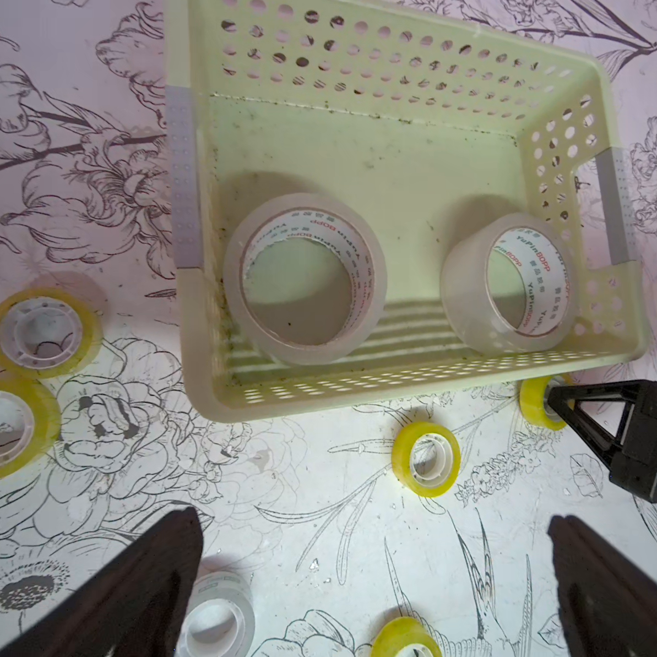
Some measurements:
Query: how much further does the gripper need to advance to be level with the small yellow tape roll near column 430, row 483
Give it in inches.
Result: ~5.0 in
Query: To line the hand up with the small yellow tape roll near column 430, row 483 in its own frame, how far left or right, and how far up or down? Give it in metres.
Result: right by 0.041 m, then down by 0.128 m
